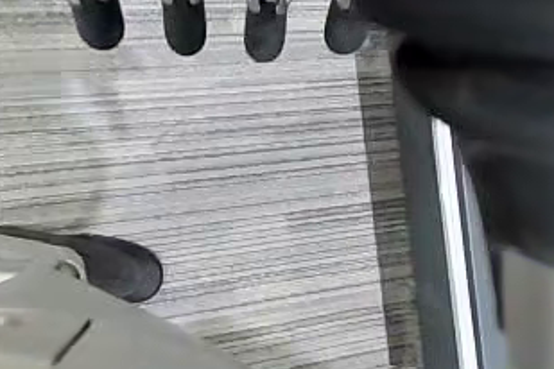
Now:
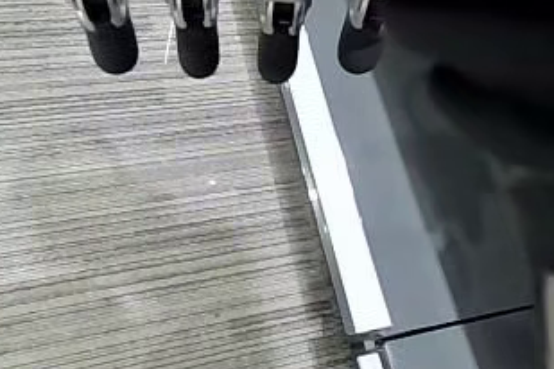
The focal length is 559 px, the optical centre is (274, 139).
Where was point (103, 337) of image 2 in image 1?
out of view
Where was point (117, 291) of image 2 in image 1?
out of view
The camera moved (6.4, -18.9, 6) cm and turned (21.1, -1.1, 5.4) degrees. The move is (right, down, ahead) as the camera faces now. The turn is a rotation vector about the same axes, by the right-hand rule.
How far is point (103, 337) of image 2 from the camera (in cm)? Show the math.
Same point in image 1: out of view, so can't triangulate
Depth ≈ 57.5 cm
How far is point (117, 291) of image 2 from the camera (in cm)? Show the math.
Same point in image 1: out of view, so can't triangulate
Depth ≈ 59.5 cm
